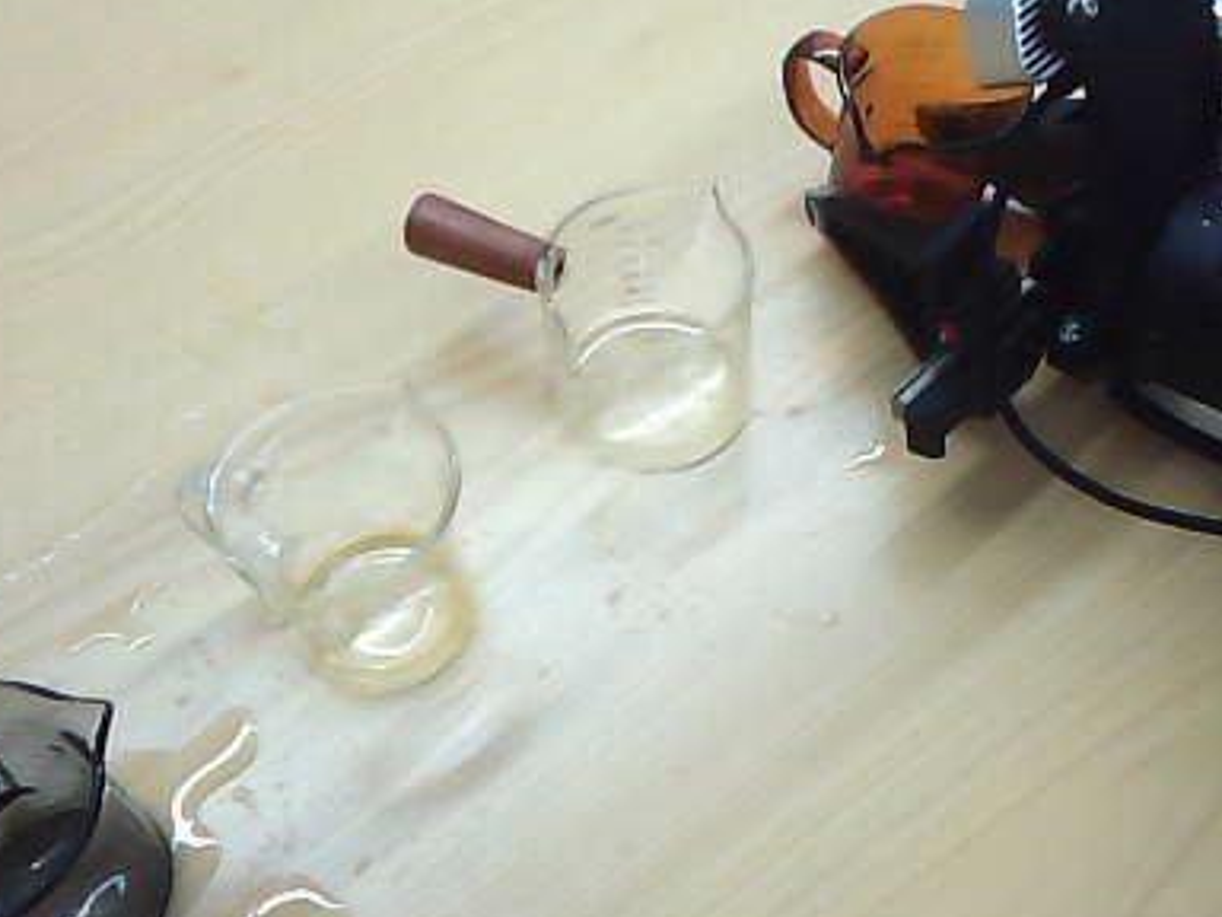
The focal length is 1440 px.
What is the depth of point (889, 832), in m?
0.366
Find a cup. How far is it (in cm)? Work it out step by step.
Pixel: (329, 498)
Endpoints: (268, 612), (454, 452)
Size in pixels = √((454 - 268)² + (612 - 452)²) = 245 px
Physical size ≈ 7.0 cm
Depth = focal length · physical size / size in pixels = 1440 · 7.0 / 245 = 41.1 cm
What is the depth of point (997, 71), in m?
0.351
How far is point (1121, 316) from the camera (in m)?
0.390
